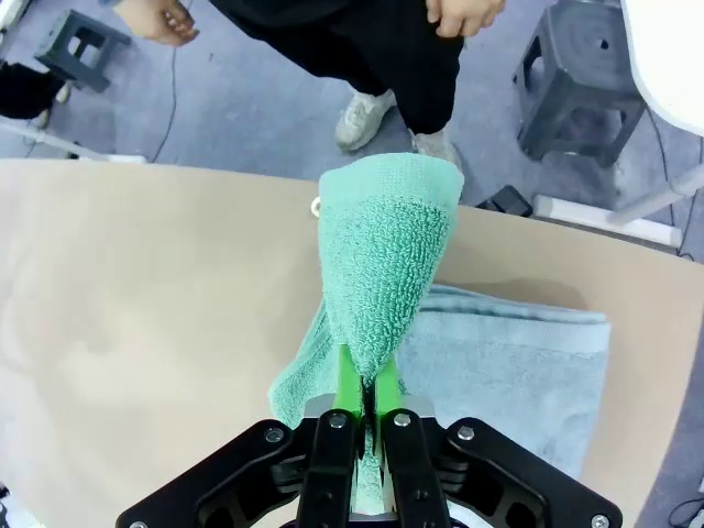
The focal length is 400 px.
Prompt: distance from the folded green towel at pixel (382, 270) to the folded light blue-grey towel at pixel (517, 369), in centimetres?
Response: 17.0 cm.

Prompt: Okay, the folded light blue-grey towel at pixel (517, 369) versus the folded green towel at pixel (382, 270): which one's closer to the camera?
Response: The folded green towel.

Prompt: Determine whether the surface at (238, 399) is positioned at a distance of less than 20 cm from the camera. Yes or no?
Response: No.

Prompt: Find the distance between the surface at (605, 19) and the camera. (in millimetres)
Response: 684 mm.

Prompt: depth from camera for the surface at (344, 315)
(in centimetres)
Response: 13.9 cm.

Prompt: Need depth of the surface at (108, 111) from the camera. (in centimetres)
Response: 157.9 cm.

